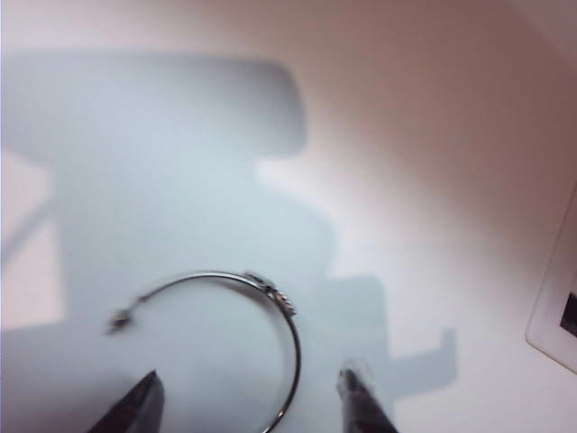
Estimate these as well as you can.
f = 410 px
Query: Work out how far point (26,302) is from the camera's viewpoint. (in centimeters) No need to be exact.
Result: Somewhere near 10 centimeters.
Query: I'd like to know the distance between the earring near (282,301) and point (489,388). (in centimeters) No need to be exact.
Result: About 9 centimeters apart.
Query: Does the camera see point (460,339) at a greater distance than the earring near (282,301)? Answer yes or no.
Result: Yes
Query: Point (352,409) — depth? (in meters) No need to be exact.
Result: I'd estimate 0.08 meters.
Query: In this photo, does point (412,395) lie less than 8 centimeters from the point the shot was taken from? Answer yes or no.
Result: No
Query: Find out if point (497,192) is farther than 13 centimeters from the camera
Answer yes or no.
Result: Yes
